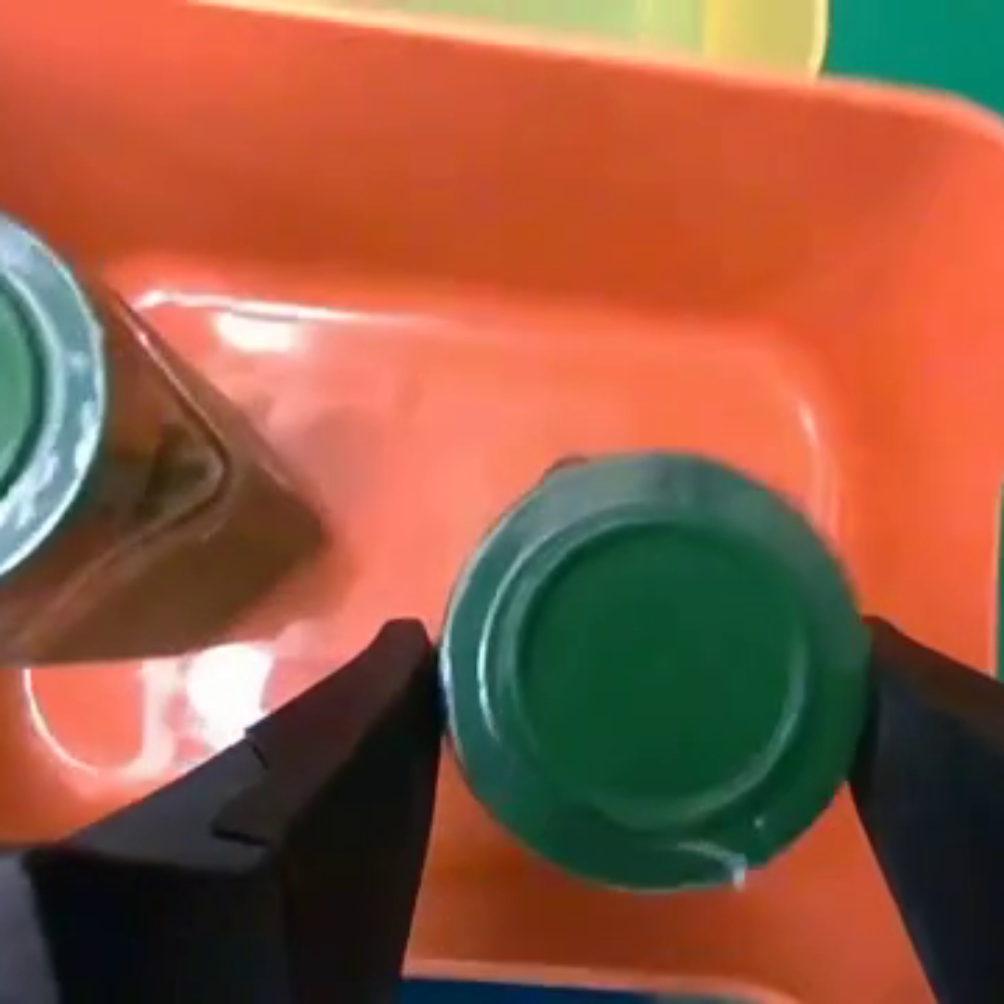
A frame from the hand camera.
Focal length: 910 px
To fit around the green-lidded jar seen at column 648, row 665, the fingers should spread 4.2 cm.
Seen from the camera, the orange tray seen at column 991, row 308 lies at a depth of 15.9 cm.
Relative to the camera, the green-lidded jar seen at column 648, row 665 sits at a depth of 8.7 cm.
